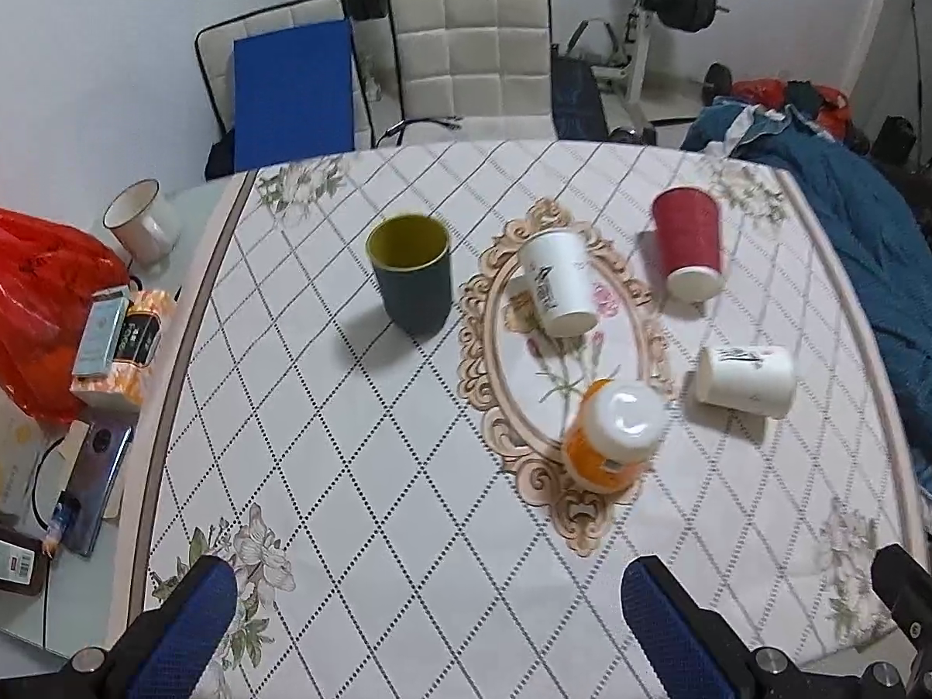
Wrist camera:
Q1. For the green cup at x=409, y=272 to end up at the white cup at x=557, y=284, does it shift right or left?
A1. right

Q2. Versus the white mug, is the white cup at x=557, y=284 further right or further left in the image?
A2. right

Q3. If the orange-and-white cup at x=613, y=437 were picked up and set down at the white mug, which way would it have moved across the image: left or right?
A3. left

Q4. With the white mug as the goal, is the required motion of the red cup at x=689, y=241 to the left or to the right in the image?
A4. left

